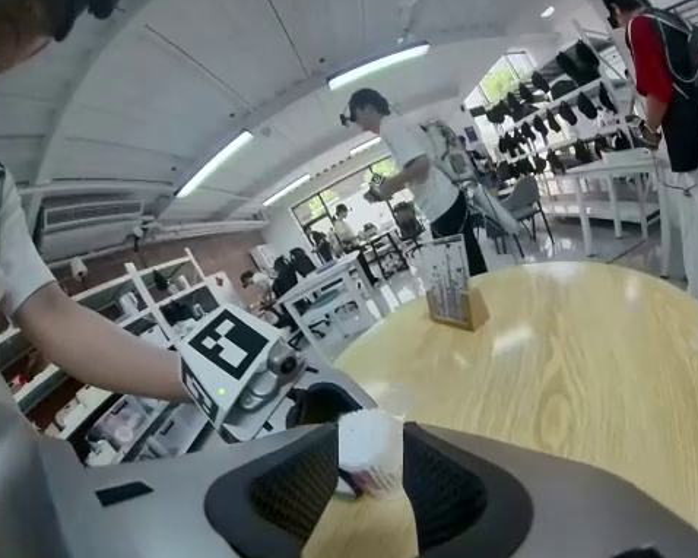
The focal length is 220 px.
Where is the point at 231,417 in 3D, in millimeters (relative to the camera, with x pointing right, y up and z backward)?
(-99, -107, -149)

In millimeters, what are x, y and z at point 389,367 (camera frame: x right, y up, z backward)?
(63, -141, -331)

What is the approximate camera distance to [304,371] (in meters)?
0.216

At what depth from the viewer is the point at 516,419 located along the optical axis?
0.144 metres

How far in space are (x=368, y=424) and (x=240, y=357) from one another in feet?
0.393

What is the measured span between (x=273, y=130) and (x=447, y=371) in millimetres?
3805

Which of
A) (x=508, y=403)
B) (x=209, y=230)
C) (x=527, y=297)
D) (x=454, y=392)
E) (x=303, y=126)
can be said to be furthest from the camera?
(x=209, y=230)

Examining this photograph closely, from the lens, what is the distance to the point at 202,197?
12.004 ft

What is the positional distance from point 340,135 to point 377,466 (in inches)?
188.41

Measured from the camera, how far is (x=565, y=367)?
0.155 metres

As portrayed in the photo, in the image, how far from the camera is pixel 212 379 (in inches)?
5.81

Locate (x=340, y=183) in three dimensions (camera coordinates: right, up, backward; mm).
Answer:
(-221, 2325, -5310)

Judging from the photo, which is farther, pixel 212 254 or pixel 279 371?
pixel 212 254

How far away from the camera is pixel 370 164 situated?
5.254m

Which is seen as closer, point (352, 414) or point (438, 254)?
point (352, 414)

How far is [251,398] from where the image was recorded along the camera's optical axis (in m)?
0.164

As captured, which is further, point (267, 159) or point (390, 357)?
point (267, 159)

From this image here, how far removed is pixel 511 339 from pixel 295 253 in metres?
2.826

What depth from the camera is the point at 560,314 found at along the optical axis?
0.728ft

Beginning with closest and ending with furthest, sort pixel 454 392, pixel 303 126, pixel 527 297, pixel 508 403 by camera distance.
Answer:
pixel 508 403
pixel 454 392
pixel 527 297
pixel 303 126

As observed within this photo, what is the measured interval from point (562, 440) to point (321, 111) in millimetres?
4057

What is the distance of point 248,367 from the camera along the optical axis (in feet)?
0.553

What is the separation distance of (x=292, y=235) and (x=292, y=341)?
3385 millimetres
